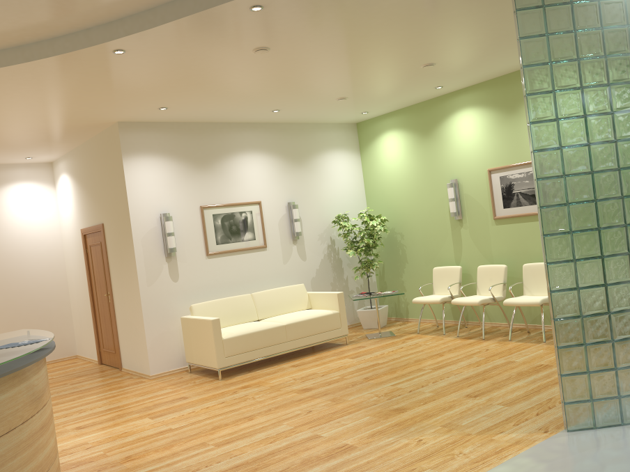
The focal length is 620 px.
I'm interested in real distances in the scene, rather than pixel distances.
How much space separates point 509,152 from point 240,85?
3651mm

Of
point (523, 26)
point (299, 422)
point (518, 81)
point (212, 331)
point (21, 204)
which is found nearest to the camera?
point (523, 26)

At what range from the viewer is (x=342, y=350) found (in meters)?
8.27

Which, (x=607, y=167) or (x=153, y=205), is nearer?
(x=607, y=167)

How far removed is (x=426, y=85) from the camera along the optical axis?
8.15 m

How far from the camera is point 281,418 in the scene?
5567mm

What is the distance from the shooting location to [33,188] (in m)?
10.3

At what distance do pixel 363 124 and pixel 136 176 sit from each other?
13.1ft

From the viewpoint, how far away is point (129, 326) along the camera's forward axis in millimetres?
8382

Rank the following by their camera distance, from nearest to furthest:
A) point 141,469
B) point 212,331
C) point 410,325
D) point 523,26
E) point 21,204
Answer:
1. point 523,26
2. point 141,469
3. point 212,331
4. point 410,325
5. point 21,204

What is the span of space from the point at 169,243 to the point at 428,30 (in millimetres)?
4295

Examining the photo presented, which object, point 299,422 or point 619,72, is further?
point 299,422

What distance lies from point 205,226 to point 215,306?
3.76 ft

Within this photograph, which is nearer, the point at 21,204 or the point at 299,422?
the point at 299,422

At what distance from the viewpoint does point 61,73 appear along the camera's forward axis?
5.63 metres

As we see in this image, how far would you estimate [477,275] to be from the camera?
28.8ft

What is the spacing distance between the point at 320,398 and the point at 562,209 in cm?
299

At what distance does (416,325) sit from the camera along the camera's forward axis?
31.1 feet

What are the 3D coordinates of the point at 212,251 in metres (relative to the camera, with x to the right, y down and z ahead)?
(-1.43, 0.22, 8.63)

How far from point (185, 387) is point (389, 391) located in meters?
2.61

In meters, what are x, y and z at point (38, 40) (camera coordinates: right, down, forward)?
(-2.29, -1.63, 5.14)

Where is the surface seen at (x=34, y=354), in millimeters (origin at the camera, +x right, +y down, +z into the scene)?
(-1797, 761, 3959)

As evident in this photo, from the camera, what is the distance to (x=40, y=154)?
9637 mm
